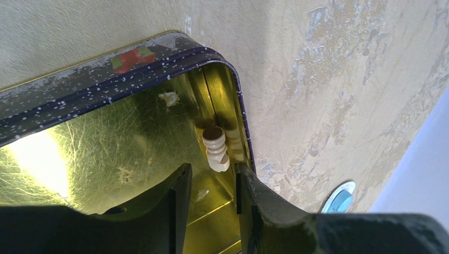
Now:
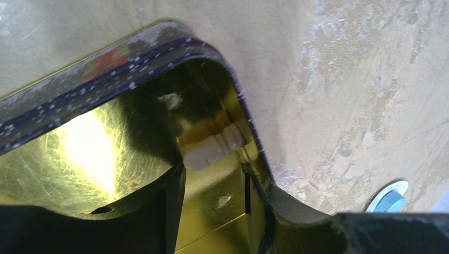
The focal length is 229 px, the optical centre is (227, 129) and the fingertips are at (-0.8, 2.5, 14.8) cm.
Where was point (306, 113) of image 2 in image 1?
[290, 115]
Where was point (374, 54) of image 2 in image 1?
[340, 74]
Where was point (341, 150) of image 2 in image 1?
[311, 149]
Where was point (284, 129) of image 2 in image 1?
[272, 127]
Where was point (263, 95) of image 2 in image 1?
[262, 97]
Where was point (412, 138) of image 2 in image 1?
[360, 145]
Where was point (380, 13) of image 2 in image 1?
[347, 45]
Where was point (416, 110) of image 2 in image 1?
[364, 122]
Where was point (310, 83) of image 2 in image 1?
[296, 91]
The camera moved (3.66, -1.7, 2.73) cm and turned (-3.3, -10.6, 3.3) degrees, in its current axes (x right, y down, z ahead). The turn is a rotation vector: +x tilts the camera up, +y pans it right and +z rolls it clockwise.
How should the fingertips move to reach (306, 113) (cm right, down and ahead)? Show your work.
Match in image 1: (290, 115)
Lens distortion: small
With the camera's turn undone = (290, 115) rotated by (3.3, 10.6, -3.3) degrees = (338, 95)
Parallax in x = 338 - 306 = 32 px
Pixels from centre = 338 - 227 = 111 px
Depth = (focal length · move right - pixels from centre · move ahead) / parallax = (229 · 3.66 - 111 · 2.73) / 32 = (838.14 - 303.03) / 32 = 535.11 / 32 = 16.7 cm
Right of the camera = (x - centre x) · depth / focal length = (306 - 227) · 16.7 / 229 = 5.8 cm
Down from the camera = (y - centre y) · depth / focal length = (113 - 129) · 16.7 / 229 = -1.2 cm
Offset = (right, down, depth) - fingertips = (5.8, -1.2, 16.7) - (-0.8, 2.5, 14.8) = (6.6, -3.7, 1.9) cm
If I closed now, would that point be between the fingertips? no
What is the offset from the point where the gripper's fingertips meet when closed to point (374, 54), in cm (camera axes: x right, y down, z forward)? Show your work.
Match in image 1: (340, 74)
Lens distortion: small
With the camera's turn undone = (340, 74) rotated by (3.3, 10.6, -3.3) degrees = (397, 44)
Parallax in x = 397 - 374 = 23 px
Pixels from centre = 397 - 227 = 170 px
Depth = (focal length · move right - pixels from centre · move ahead) / parallax = (229 · 3.66 - 170 · 2.73) / 23 = (838.14 - 464.1) / 23 = 374.04 / 23 = 16.3 cm
Right of the camera = (x - centre x) · depth / focal length = (374 - 227) · 16.3 / 229 = 10.5 cm
Down from the camera = (y - centre y) · depth / focal length = (54 - 129) · 16.3 / 229 = -5.3 cm
Offset = (right, down, depth) - fingertips = (10.5, -5.3, 16.3) - (-0.8, 2.5, 14.8) = (11.3, -7.8, 1.5) cm
If I closed now, would that point be between the fingertips? no
